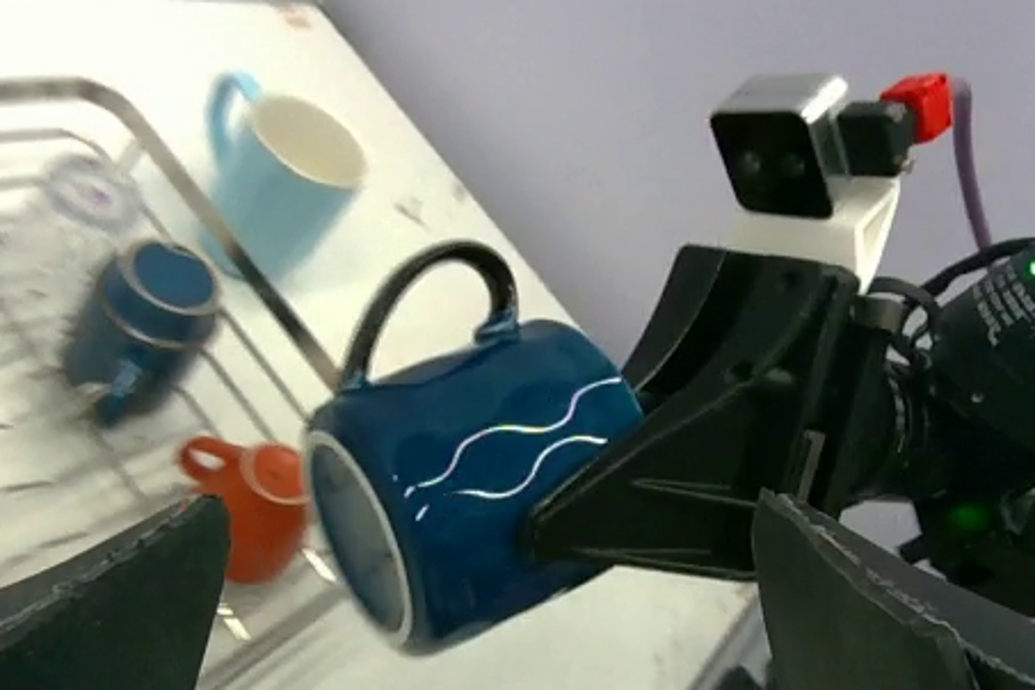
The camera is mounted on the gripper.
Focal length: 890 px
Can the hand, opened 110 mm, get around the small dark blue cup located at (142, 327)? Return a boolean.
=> true
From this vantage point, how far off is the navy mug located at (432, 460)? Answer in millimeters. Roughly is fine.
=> Estimated at 243 mm.
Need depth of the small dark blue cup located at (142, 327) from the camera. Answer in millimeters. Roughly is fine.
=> 425 mm, roughly.
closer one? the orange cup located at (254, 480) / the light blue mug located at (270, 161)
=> I'd say the orange cup.
